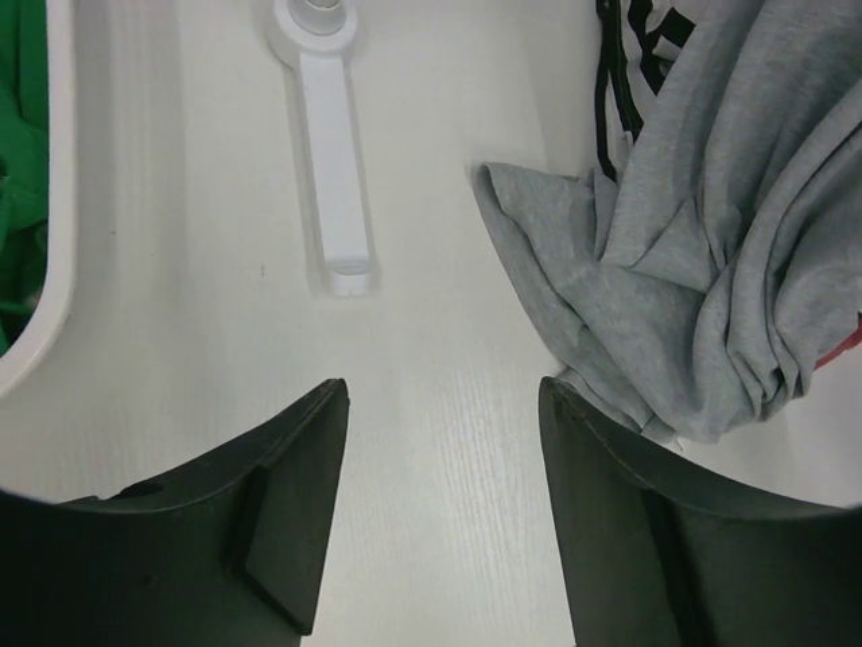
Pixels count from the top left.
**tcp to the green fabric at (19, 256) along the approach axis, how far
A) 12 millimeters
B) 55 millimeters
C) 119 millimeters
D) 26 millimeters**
C

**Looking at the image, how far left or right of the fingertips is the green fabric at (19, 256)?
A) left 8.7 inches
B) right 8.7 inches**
A

